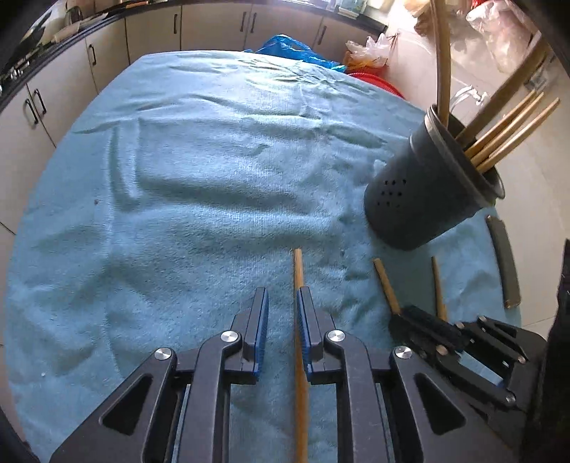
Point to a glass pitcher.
This image doesn't seem to have a glass pitcher in it.
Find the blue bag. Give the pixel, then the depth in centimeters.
(292,50), 49.7 centimetres
